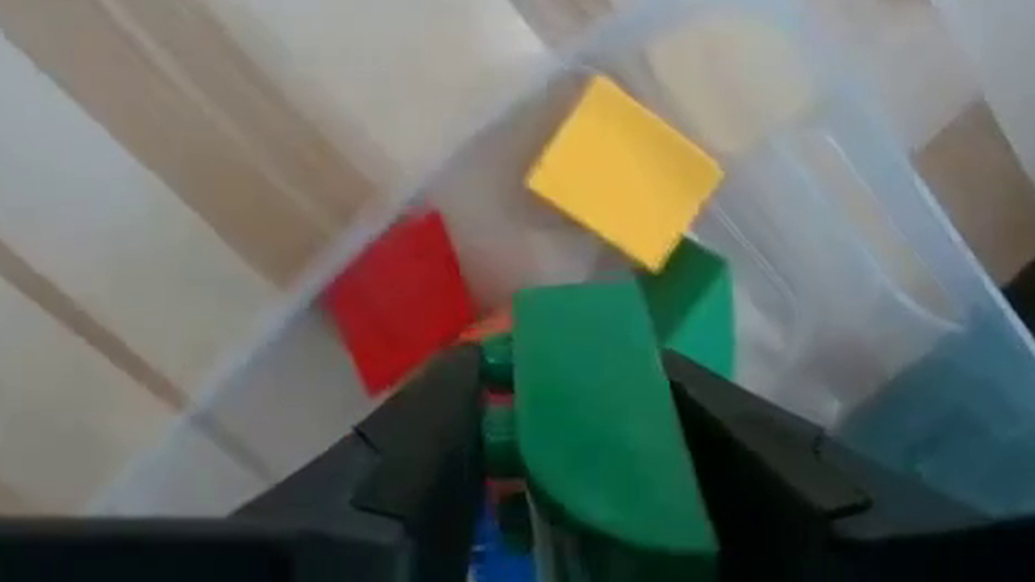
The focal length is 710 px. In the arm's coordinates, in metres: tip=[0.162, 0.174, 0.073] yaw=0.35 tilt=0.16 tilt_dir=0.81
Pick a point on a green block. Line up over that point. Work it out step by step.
Green block: pixel (605, 412)
Spot straight below the gripper: (574, 376)
Offset right in the image ≈ -0.003 m
Offset up in the image ≈ 0.007 m (as if seen from straight overhead; perspective puts the point's pixel below the landing spot)
Image right, in the arm's axes = (cos(yaw), sin(yaw)) = (cos(0.35), sin(0.35)) = (0.939, 0.343)
Image up, in the arm's axes = (-sin(yaw), cos(yaw)) = (-0.343, 0.939)
Move = offset right * image right + offset up * image up = -0.003 * (0.939, 0.343) + 0.007 * (-0.343, 0.939) = (-0.005, 0.006) m
New position = tip + move = (0.162, 0.174) + (-0.005, 0.006) = (0.157, 0.180) m
Length of the move = sqrt((-0.005)^2 + 0.006^2) = 0.008 m
Lined up before the move (within 0.02 m)? 0.008 < 0.02, so yes
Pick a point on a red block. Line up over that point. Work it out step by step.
Red block: pixel (397, 296)
Spot straight below the gripper: (574, 376)
Offset right in the image ≈ -0.028 m
Offset up in the image ≈ -0.011 m (as if seen from straight overhead; perspective puts the point's pixel above the landing spot)
Image right, in the arm's axes = (cos(yaw), sin(yaw)) = (cos(0.35), sin(0.35)) = (0.939, 0.343)
Image up, in the arm's axes = (-sin(yaw), cos(yaw)) = (-0.343, 0.939)
Move = offset right * image right + offset up * image up = -0.028 * (0.939, 0.343) + (-0.011) * (-0.343, 0.939) = (-0.023, -0.020) m
New position = tip + move = (0.162, 0.174) + (-0.023, -0.020) = (0.139, 0.154) m
Length of the move = sqrt((-0.023)^2 + (-0.020)^2) = 0.030 m
Lined up before the move (within 0.02 m)? 0.030 >= 0.02, so no
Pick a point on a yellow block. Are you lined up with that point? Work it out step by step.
Yellow block: pixel (626, 173)
Spot straight below the gripper: (574, 376)
Offset right in the image ≈ 0.026 m
Offset up in the image ≈ 0.020 m
Image right, in the arm's axes = (cos(yaw), sin(yaw)) = (cos(0.35), sin(0.35)) = (0.939, 0.343)
Image up, in the arm's axes = (-sin(yaw), cos(yaw)) = (-0.343, 0.939)
Move = offset right * image right + offset up * image up = 0.026 * (0.939, 0.343) + 0.020 * (-0.343, 0.939) = (0.018, 0.028) m
New position = tip + move = (0.162, 0.174) + (0.018, 0.028) = (0.180, 0.202) m
Length of the move = sqrt(0.018^2 + 0.028^2) = 0.033 m
Lined up (within 0.02 m)? 0.033 >= 0.02, so no
